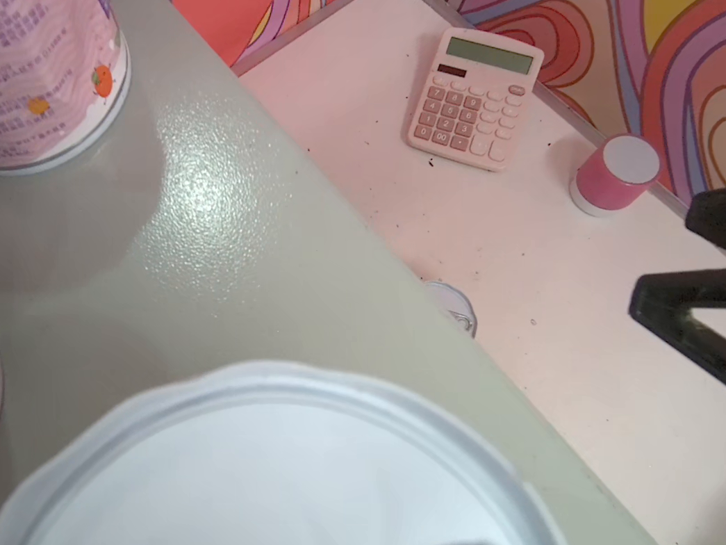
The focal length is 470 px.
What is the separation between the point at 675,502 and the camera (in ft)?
1.584

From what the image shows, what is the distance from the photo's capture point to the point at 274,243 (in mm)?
144

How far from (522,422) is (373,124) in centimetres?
52.6

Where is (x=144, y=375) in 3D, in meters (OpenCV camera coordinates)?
(-0.063, 0.028, 0.122)

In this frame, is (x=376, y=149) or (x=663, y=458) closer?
(x=663, y=458)

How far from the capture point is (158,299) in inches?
5.17

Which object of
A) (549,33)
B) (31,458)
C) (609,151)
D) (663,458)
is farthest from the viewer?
(549,33)

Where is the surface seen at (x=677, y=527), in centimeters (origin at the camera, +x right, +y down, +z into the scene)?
(27.4, 21.8, 47.5)

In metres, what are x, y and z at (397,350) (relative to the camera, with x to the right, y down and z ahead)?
(0.008, 0.021, 0.135)

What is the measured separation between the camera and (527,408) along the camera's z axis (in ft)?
0.439

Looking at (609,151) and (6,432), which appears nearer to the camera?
(6,432)

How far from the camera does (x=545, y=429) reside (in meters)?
0.132

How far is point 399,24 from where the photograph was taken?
0.685 m

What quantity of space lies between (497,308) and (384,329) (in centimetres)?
42.1

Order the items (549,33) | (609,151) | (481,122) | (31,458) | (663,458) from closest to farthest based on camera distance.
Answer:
1. (31,458)
2. (663,458)
3. (609,151)
4. (481,122)
5. (549,33)

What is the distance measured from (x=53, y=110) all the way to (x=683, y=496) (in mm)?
573

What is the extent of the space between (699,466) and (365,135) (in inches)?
18.20

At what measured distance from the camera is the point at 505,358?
516 mm

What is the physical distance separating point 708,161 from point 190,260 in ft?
2.168

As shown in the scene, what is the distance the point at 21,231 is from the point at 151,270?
0.047 m

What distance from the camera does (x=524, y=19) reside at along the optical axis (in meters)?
0.699

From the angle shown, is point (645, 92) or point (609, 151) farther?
point (645, 92)

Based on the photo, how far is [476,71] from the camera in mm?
624
